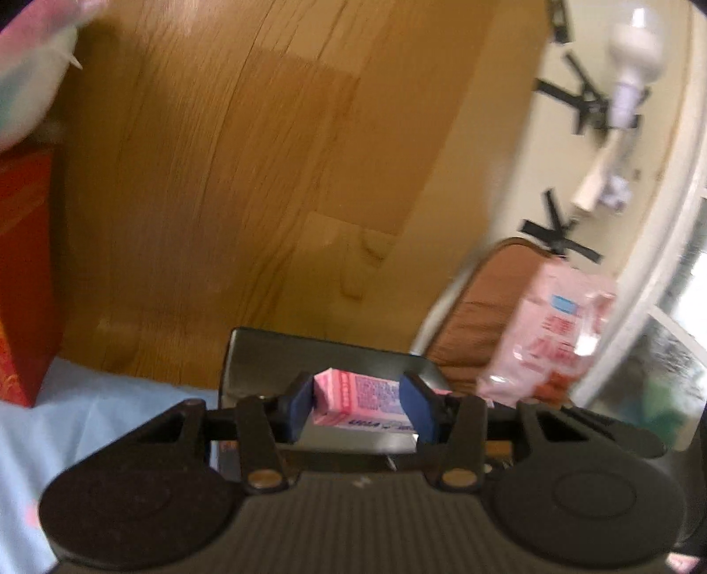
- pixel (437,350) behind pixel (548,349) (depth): 3 inches
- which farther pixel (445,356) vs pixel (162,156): pixel (445,356)
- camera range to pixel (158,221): 9 inches
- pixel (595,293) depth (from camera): 14 inches
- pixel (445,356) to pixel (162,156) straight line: 15 inches
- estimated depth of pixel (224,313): 12 inches
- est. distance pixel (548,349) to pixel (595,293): 4 inches
